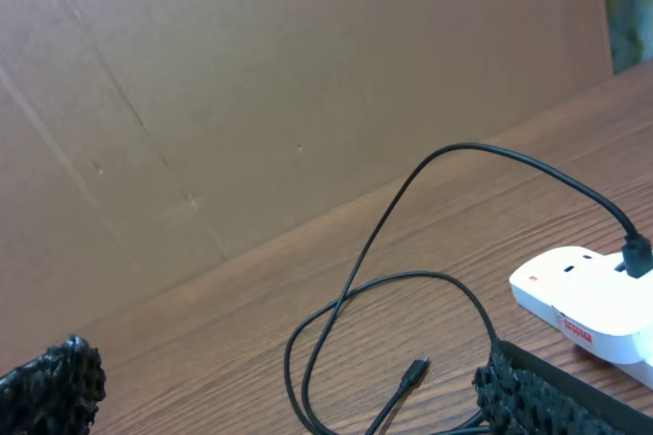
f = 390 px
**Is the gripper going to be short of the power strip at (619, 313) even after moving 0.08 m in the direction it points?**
Yes

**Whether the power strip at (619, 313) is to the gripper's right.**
Yes

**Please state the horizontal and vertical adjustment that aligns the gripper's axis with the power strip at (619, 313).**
0.181 m to the right; 0.070 m down

